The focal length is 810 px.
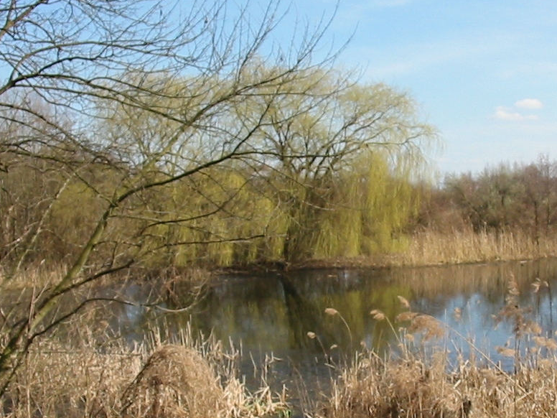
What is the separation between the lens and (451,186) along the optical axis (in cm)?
2970

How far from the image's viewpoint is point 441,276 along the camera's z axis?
2106cm

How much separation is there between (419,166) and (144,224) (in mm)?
19225

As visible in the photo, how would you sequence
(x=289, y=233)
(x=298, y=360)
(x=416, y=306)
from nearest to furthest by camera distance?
(x=298, y=360), (x=416, y=306), (x=289, y=233)

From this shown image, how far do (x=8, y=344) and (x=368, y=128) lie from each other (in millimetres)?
19197

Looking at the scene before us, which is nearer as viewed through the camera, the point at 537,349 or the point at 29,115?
the point at 29,115

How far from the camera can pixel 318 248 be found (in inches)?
956

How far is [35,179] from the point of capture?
6324 mm

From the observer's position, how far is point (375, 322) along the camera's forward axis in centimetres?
1467

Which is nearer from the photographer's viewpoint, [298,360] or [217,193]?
[217,193]

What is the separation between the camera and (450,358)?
940cm

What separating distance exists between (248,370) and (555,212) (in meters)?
19.1

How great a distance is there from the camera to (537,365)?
275 inches

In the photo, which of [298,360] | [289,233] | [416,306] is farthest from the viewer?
[289,233]

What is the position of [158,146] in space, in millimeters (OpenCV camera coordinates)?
(-876, -455, 6082)

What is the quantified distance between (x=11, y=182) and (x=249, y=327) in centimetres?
894

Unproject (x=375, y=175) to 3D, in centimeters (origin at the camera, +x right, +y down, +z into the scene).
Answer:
(290, -100, 2429)

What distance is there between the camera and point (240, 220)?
634cm

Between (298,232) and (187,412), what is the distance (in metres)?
13.8

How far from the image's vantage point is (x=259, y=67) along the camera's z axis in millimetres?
6691

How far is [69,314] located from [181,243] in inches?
34.4

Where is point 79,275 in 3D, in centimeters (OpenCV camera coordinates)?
(-149, 50, 626)

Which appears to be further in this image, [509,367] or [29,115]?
[509,367]
